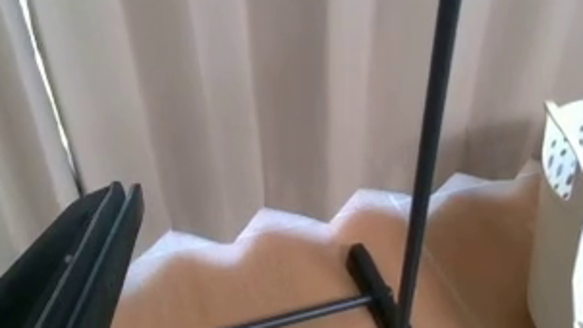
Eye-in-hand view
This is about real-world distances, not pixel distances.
As the crow flies, the spot at pixel (450,327) to the spot at pixel (406,327) is 10.5 cm.
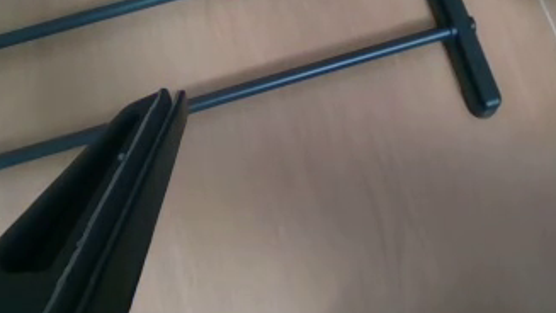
As the crow flies, the spot at pixel (255,182) to the spot at pixel (7,131) is 34.2 cm.
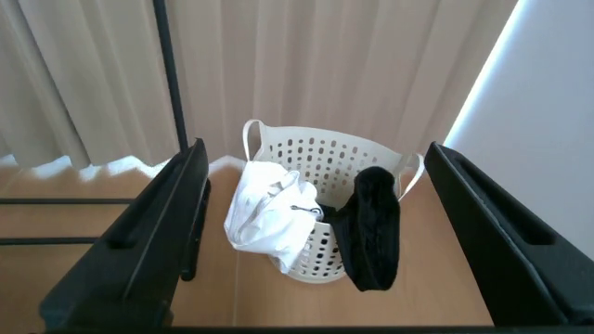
As the crow flies, the spot at pixel (368,240) to the spot at pixel (66,19) is 99.8 cm.
